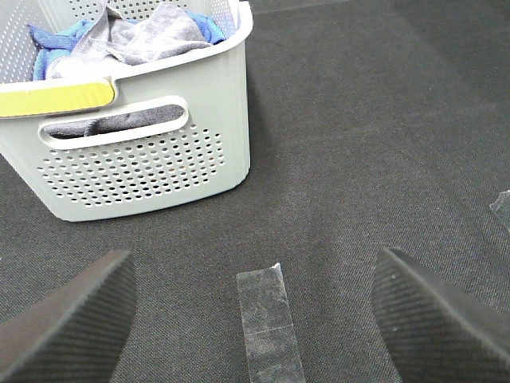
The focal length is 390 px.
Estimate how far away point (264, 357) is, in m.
0.339
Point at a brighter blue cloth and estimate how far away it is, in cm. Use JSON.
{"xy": [56, 44], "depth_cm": 51.6}
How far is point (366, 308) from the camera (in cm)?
36.1
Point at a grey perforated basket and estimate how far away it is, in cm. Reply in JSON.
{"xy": [144, 159], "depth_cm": 37.4}
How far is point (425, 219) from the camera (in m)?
0.419
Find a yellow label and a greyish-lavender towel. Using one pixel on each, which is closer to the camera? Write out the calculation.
Yellow label: pixel (56, 97), depth ≈ 29.1 cm
Greyish-lavender towel: pixel (147, 36), depth ≈ 51.2 cm
Comparison: 29.1 < 51.2
Closer to the camera: yellow label
